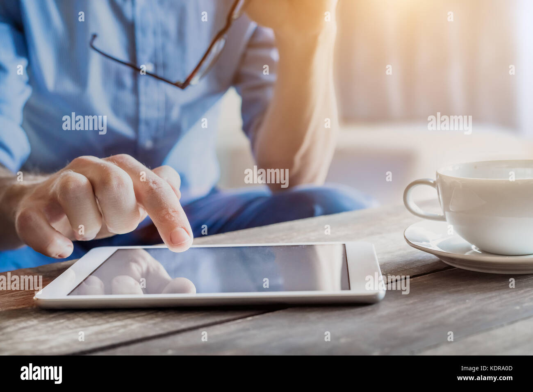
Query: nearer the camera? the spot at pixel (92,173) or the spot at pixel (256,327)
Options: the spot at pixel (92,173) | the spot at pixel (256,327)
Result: the spot at pixel (256,327)
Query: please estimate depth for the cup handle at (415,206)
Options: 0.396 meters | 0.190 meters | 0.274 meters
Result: 0.396 meters
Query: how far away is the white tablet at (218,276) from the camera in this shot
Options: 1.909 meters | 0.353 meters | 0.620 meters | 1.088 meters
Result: 0.353 meters
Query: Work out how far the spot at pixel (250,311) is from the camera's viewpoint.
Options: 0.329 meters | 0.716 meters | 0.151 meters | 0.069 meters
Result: 0.329 meters
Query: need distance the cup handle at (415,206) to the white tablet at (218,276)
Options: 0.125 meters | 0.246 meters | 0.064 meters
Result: 0.125 meters
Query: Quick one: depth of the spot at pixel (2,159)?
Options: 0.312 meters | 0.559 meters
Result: 0.559 meters
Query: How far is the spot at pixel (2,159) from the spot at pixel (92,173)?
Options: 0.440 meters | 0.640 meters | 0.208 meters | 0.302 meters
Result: 0.208 meters
